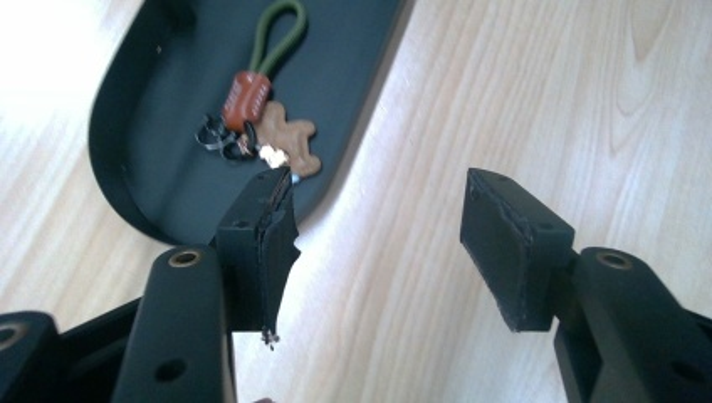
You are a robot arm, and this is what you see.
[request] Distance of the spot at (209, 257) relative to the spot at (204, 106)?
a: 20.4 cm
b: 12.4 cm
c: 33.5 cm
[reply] a
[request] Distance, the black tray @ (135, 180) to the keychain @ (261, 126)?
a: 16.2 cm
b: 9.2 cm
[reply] b
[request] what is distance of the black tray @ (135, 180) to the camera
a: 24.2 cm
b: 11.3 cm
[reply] a
